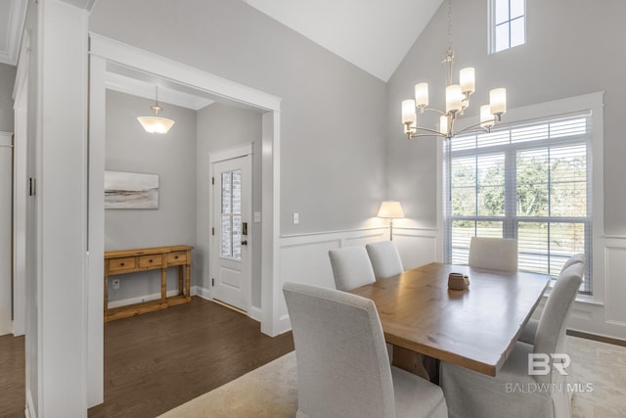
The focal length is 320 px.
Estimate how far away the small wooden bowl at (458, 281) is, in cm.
225.2
